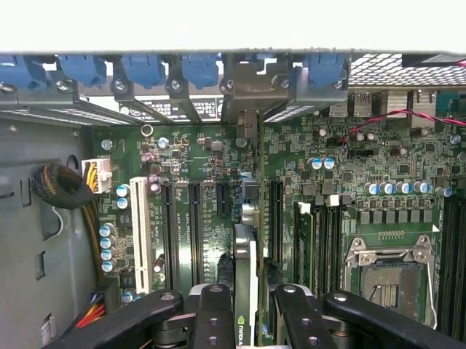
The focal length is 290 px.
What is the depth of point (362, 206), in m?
0.227
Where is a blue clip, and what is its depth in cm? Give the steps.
Location: (146, 69)
Edges: (125, 72), (164, 70)
Apparent size = √((164 − 125)² + (72 − 70)²) = 39 px
Real size ≈ 1.3 cm
Depth = focal length × real size / apparent size = 290 × 1.3 / 39 = 9.7 cm
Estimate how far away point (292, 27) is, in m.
0.067
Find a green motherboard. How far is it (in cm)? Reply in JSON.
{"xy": [197, 153], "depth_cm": 21.8}
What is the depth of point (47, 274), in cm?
16.7
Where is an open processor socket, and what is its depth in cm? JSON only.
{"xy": [386, 279], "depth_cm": 23.3}
